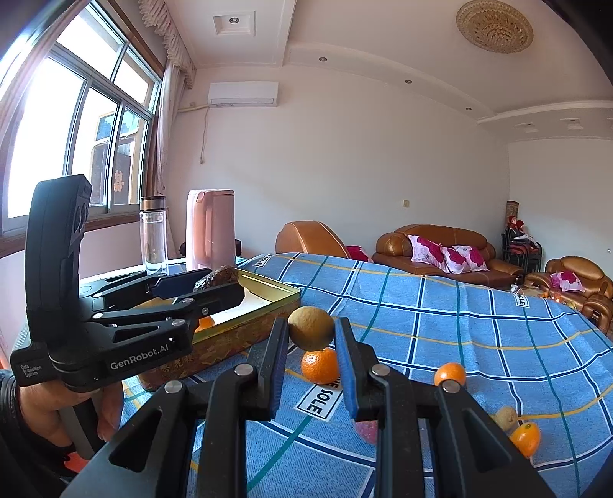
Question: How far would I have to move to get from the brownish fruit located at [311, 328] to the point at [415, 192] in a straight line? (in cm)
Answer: 316.5 cm

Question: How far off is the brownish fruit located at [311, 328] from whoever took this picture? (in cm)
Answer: 12.0 cm

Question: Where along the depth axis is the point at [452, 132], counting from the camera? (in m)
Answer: 2.666 m

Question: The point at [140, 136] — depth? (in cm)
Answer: 162.5 cm

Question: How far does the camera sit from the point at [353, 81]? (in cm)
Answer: 229.5 cm

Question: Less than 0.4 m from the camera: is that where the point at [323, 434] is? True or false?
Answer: True

